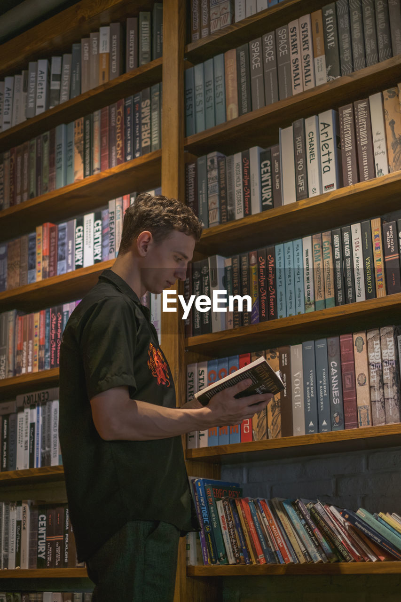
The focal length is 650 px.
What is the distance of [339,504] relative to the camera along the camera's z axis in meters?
1.93

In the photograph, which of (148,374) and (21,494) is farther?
(21,494)

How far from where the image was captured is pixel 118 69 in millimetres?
2521

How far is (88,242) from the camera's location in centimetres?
244

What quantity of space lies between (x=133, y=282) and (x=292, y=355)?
1.86 ft

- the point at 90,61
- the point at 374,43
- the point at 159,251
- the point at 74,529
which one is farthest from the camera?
the point at 90,61

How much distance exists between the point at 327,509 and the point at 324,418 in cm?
24

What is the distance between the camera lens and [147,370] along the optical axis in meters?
1.40

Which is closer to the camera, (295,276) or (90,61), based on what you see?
(295,276)

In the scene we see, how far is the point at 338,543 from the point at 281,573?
17cm

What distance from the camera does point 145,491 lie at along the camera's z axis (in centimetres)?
129

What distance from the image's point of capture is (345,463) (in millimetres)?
1948

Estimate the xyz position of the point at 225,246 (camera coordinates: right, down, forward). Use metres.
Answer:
(0.09, -0.19, 2.26)

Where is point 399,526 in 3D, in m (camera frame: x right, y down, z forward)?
(0.48, 0.55, 1.58)

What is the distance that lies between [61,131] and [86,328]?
152 centimetres

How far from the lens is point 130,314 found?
137 centimetres

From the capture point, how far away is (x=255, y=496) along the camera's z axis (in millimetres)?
2096

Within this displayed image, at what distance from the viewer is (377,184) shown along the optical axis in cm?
180

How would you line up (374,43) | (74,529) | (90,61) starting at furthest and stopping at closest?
(90,61) > (374,43) > (74,529)

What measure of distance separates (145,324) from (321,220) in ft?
2.82

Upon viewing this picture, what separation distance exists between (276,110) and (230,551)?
4.37ft

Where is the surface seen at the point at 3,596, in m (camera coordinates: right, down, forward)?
(-0.69, 1.03, 2.28)

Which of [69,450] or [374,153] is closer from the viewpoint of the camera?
[69,450]
